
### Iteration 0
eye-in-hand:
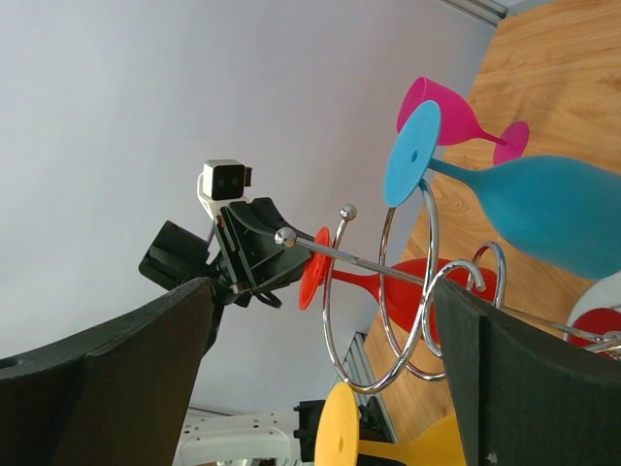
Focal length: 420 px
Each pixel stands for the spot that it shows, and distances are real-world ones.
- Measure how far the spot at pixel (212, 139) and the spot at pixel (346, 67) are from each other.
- 11.5 inches.
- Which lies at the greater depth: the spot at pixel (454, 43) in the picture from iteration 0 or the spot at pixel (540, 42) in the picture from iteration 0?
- The spot at pixel (454, 43) in the picture from iteration 0.

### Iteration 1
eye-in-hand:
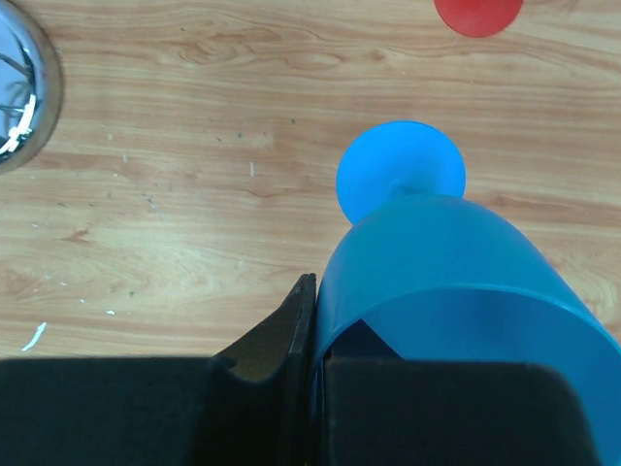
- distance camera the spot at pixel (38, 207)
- 14.3 inches.
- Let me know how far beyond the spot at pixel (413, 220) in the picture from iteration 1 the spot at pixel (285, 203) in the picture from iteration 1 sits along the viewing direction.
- 9.5 inches.
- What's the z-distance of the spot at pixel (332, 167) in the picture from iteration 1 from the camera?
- 13.8 inches.
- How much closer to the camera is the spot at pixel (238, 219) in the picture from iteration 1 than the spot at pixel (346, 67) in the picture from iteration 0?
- 17.2 inches.
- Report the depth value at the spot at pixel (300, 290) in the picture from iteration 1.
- 4.9 inches.
